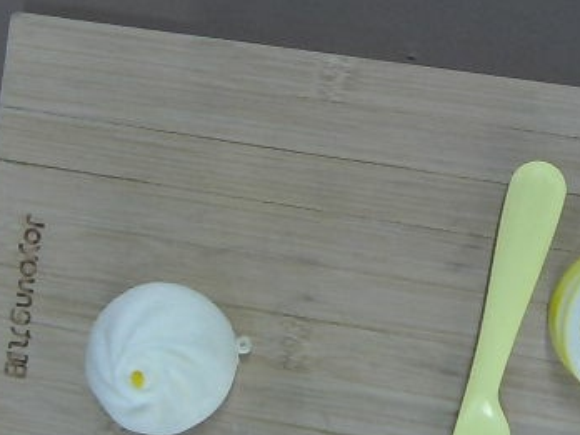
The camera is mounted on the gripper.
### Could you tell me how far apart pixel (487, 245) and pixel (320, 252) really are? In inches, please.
3 in

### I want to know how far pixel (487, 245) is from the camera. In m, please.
0.31 m

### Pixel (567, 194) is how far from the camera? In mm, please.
296 mm

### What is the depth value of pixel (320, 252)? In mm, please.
321 mm

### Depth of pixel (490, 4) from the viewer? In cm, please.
31 cm

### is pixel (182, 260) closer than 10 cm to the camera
no

